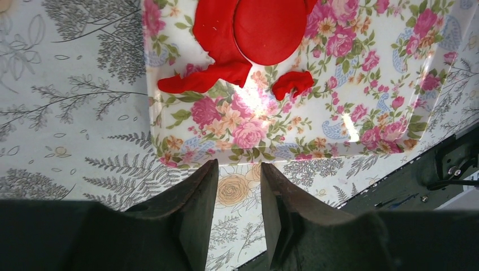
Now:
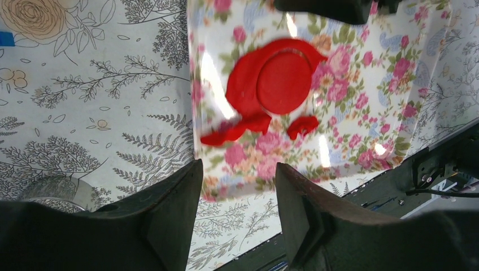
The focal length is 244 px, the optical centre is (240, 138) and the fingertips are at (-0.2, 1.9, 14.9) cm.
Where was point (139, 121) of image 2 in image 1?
[100, 144]
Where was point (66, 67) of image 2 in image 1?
[6, 97]
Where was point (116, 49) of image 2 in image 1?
[57, 71]
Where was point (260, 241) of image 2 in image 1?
[260, 251]
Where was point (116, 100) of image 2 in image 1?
[70, 125]
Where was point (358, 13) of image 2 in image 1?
out of view
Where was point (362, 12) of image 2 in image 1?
out of view
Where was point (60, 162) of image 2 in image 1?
[25, 193]
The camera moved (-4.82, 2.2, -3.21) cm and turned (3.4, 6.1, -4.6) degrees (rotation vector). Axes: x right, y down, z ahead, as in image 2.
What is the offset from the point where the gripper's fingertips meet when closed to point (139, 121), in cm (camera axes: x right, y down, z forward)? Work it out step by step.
Match in image 1: (100, 144)
Lens distortion: small
Corrected for the turn = (100, 144) rotated by (-3.4, -6.1, 4.6) degrees = (62, 146)
Shift in x = 62 - 139 = -77 px
Pixels from centre = 62 - 240 = -178 px
Depth = (focal length * move right - pixels from centre * move ahead) / shift = (244 * (-4.82) - (-178) * (-3.21)) / (-77) = (-1176.08 - 571.38) / (-77) = -1747.46 / (-77) = 22.7 cm
Right of the camera = (x - centre x) * depth / focal length = (139 - 240) * 22.7 / 244 = -9.4 cm
Down from the camera = (y - centre y) * depth / focal length = (121 - 138) * 22.7 / 244 = -1.6 cm
From the fingertips = (right, down, depth) - fingertips = (-9.4, -1.6, 22.7) - (-0.2, 1.9, 14.9) = (-9.2, -3.5, 7.8) cm
Would closing now pinch that exact spot? no
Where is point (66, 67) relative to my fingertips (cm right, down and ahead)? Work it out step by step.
Match in image 1: (6, 97)
Lens distortion: small
Corrected for the turn = (6, 97) rotated by (-3.4, -6.1, 4.6) degrees = (-42, 86)
Shift in x = -42 - 66 = -108 px
Pixels from centre = -42 - 240 = -282 px
Depth = (focal length * move right - pixels from centre * move ahead) / shift = (244 * (-4.82) - (-282) * (-3.21)) / (-108) = (-1176.08 - 905.22) / (-108) = -2081.3 / (-108) = 19.3 cm
Right of the camera ~ -14.0 cm
Down from the camera ~ -5.7 cm
From the fingertips = (right, down, depth) - fingertips = (-14.0, -5.7, 19.3) - (-0.2, 1.9, 14.9) = (-13.8, -7.6, 4.4) cm
Would closing now pinch that exact spot? no
